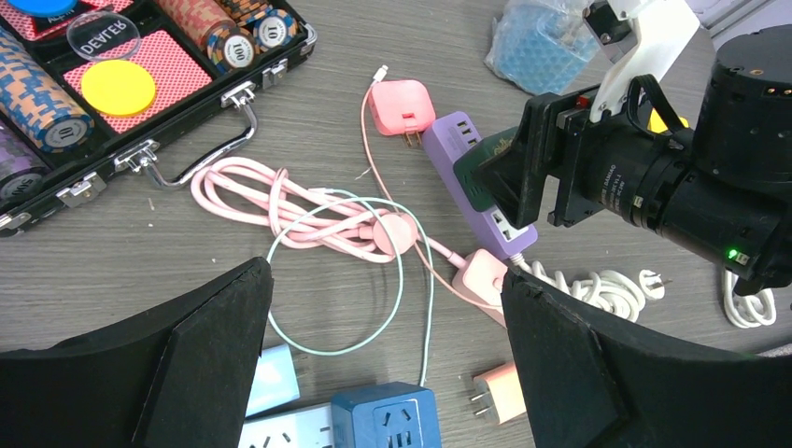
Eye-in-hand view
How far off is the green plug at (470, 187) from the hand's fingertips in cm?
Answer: Roughly 26.0cm.
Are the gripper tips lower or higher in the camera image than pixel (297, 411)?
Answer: Higher.
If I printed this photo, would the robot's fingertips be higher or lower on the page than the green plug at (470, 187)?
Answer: Lower.
